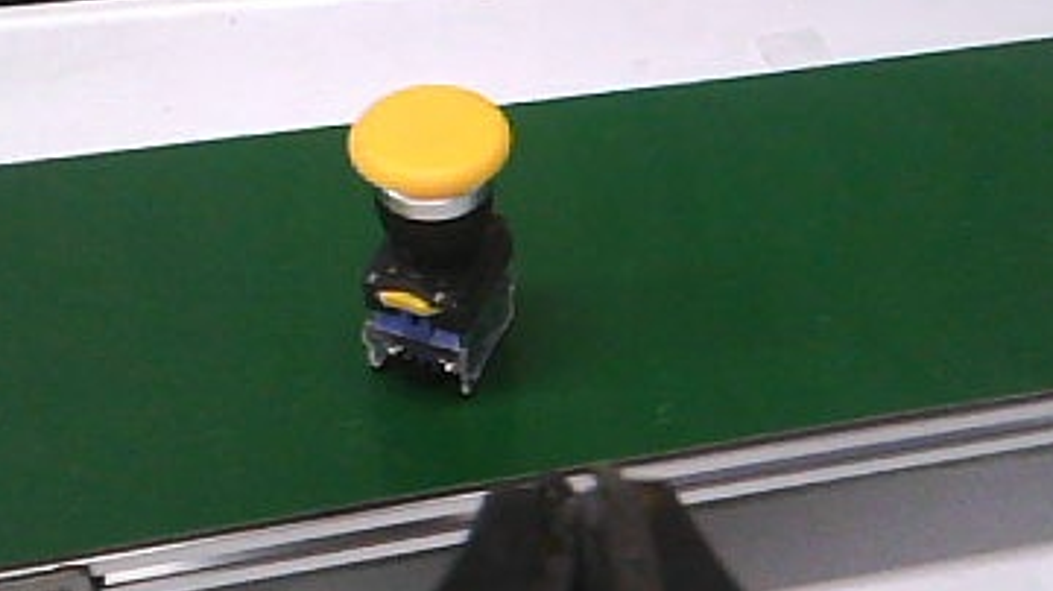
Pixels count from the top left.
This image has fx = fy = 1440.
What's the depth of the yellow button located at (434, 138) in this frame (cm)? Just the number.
33.9

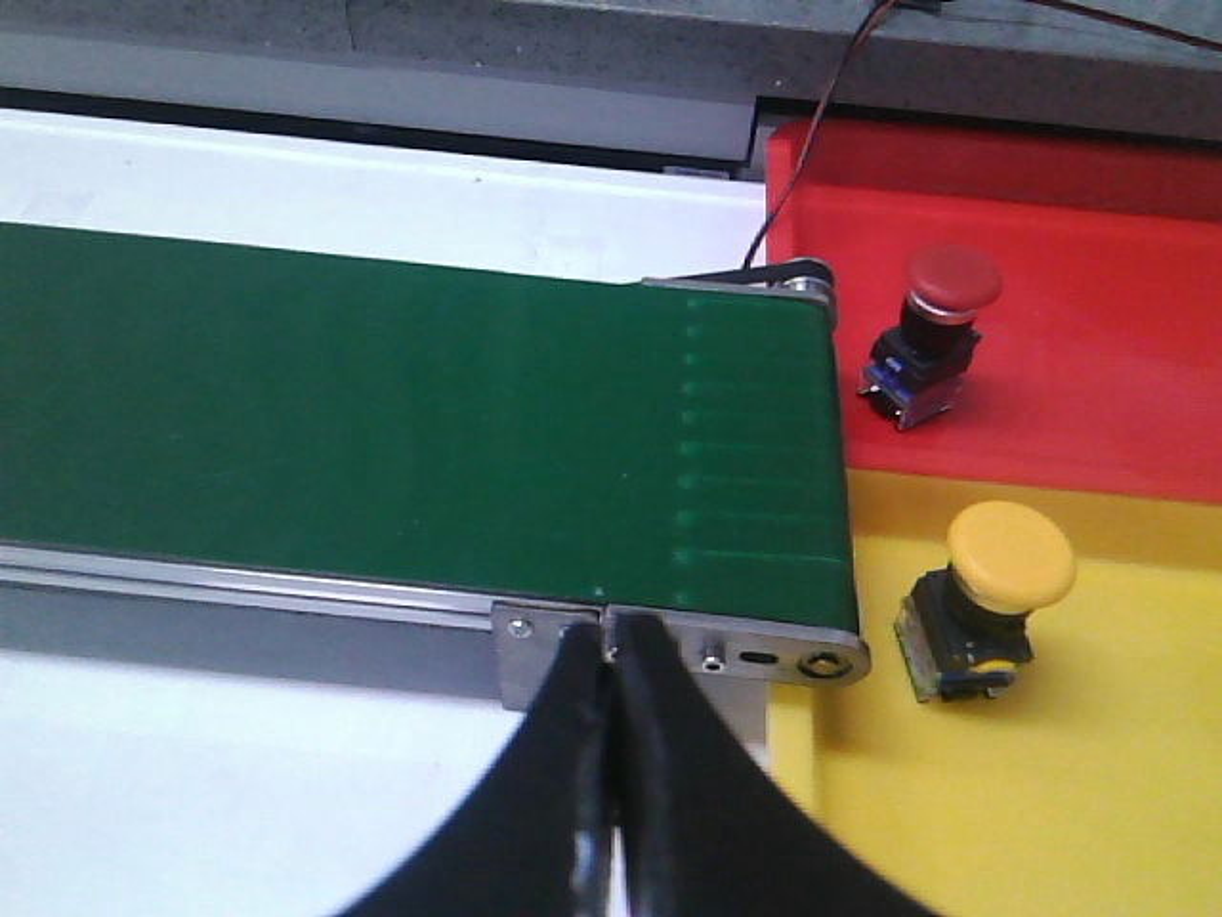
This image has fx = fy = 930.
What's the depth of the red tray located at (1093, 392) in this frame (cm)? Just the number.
43.6

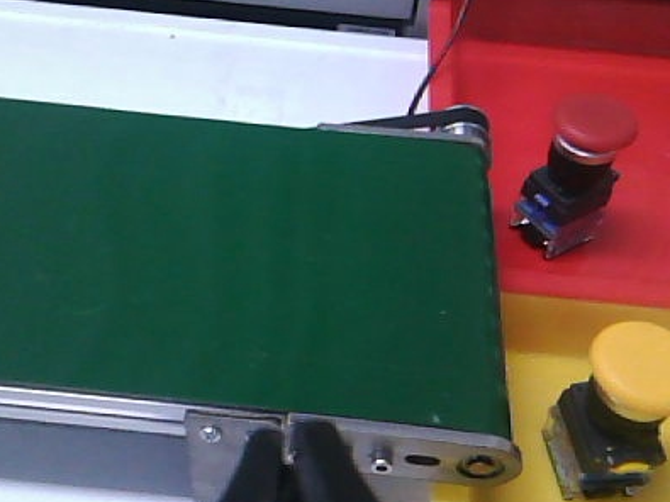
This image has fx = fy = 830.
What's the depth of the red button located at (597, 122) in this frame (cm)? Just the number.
36.8

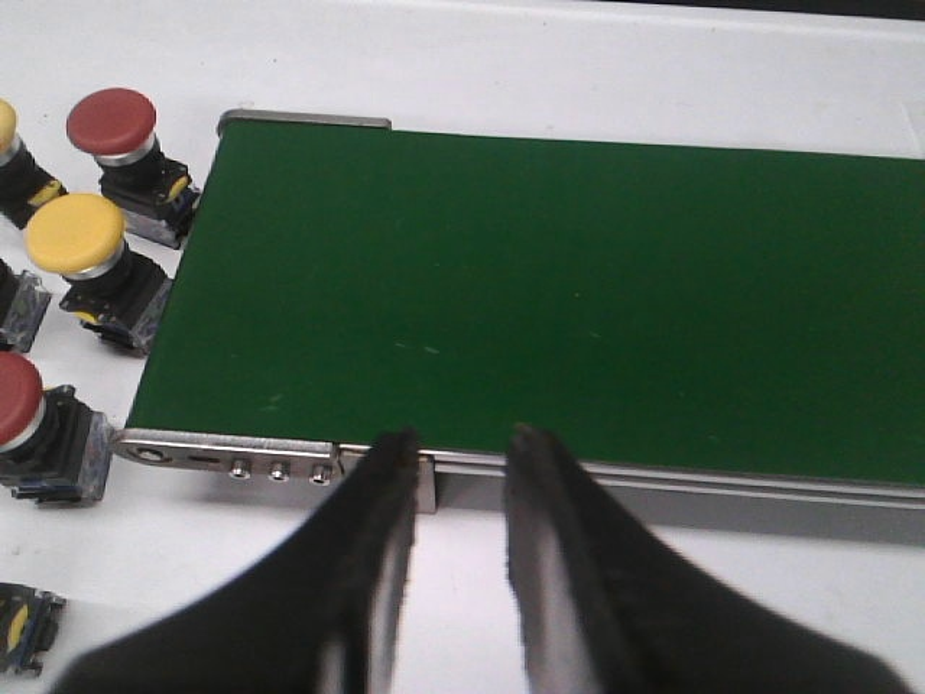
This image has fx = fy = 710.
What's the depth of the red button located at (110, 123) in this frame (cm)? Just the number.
31.6

